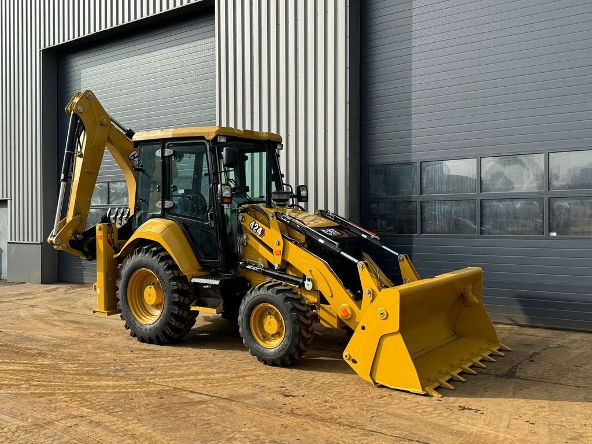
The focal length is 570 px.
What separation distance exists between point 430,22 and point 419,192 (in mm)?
2899

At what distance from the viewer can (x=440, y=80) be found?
952cm

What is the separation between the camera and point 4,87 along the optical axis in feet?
51.1

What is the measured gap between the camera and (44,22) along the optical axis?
48.9 feet

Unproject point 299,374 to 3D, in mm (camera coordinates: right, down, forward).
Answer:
(34, 1651, 6137)

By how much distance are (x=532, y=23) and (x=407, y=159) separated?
2834 millimetres

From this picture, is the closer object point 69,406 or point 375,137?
point 69,406

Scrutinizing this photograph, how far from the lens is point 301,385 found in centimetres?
574

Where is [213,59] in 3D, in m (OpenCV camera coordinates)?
(-1.77, -3.50, 12.22)

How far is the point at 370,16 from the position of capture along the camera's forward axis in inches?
404

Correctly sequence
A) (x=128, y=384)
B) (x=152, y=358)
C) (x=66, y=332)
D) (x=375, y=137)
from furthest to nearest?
(x=375, y=137), (x=66, y=332), (x=152, y=358), (x=128, y=384)

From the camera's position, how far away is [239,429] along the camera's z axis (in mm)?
4617

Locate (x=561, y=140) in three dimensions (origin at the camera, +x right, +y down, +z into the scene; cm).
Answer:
(397, -122, 849)

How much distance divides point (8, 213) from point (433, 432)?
46.7ft

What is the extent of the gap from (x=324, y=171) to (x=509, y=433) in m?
6.36

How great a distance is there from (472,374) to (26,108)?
13543mm

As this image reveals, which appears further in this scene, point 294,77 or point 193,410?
point 294,77

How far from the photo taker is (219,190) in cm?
704

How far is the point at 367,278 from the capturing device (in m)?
5.98

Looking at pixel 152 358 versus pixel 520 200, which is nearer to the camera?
pixel 152 358

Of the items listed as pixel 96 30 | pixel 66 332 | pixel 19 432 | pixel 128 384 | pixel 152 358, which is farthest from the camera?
pixel 96 30

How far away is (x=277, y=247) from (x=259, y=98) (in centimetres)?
513

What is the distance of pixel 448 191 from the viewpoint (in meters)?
9.45
